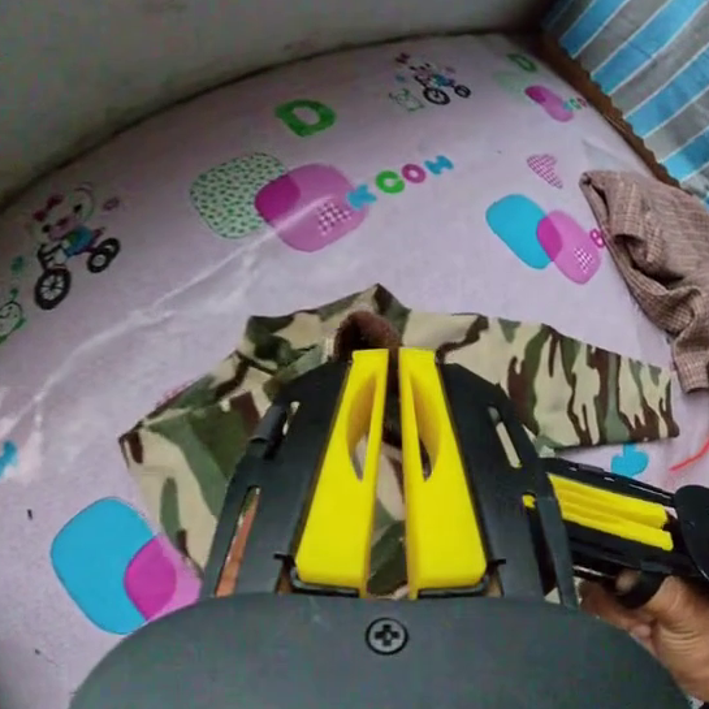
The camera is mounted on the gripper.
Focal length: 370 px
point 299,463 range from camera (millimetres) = 82
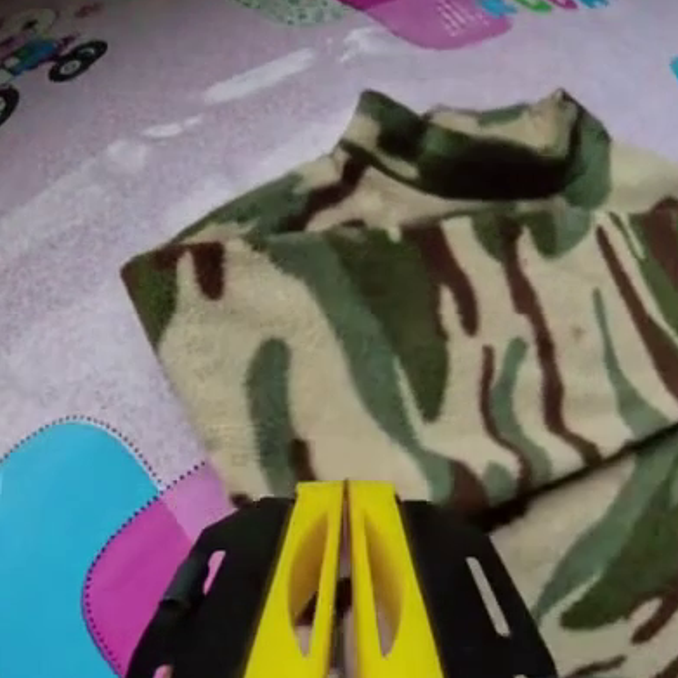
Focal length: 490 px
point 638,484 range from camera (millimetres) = 222
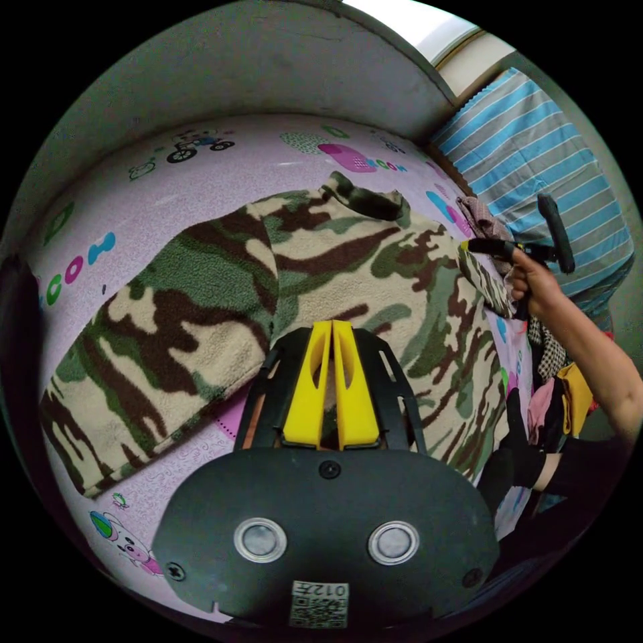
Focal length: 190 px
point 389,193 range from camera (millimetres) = 291
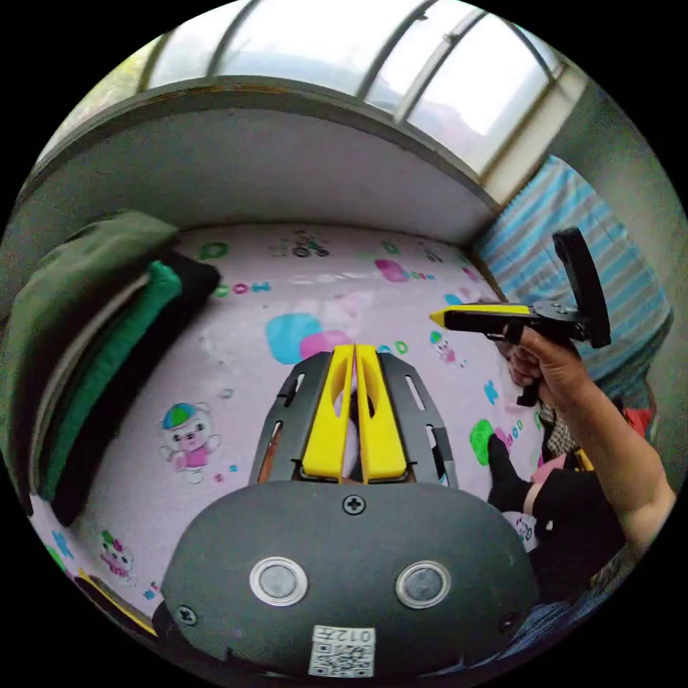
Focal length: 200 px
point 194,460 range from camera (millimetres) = 263
